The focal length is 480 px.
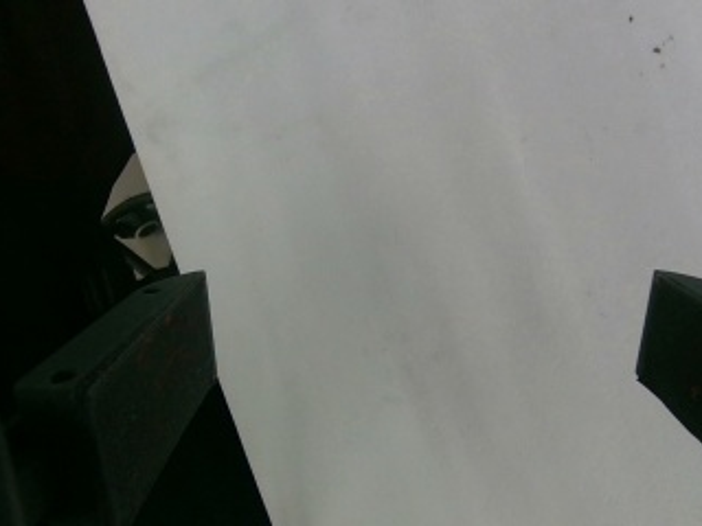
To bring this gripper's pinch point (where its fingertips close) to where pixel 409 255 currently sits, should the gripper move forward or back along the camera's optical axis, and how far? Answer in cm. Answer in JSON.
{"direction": "forward", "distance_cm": 6.0}

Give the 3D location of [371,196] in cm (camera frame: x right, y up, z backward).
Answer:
(0.8, 2.4, -17.3)

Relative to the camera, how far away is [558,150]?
15.8 cm

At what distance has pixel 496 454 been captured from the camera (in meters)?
0.17

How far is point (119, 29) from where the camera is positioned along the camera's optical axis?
19.2 cm

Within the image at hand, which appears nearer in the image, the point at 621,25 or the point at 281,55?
the point at 621,25

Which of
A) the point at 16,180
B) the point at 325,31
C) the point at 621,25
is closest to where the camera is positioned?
the point at 621,25

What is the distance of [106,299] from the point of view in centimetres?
43.6

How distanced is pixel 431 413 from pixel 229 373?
0.261 ft

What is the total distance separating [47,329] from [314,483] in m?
0.27

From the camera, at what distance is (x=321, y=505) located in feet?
0.61

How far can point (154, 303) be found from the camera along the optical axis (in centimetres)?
8.5

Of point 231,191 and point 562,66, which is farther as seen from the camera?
point 231,191

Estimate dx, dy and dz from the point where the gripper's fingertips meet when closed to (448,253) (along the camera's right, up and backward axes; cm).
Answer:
(1.8, 1.0, -5.7)

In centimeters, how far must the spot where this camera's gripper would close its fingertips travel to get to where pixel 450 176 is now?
6.9

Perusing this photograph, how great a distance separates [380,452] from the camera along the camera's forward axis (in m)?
0.18

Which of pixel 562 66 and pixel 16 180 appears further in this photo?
pixel 16 180

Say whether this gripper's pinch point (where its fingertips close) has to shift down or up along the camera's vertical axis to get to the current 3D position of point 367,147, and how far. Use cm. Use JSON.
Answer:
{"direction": "up", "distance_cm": 4.8}

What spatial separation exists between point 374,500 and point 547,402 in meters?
0.07

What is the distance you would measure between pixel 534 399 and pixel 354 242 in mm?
86

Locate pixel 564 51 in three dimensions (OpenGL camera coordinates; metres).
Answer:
(0.072, 0.071, -0.155)

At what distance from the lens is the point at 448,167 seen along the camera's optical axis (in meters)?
0.17

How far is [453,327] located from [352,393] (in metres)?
0.05

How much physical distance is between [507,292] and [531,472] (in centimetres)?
6.6

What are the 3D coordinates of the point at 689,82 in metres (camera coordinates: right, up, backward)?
(0.110, 0.059, -0.147)

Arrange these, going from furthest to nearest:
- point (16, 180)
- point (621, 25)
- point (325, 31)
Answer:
point (16, 180) > point (325, 31) > point (621, 25)

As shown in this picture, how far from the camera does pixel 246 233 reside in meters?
0.18
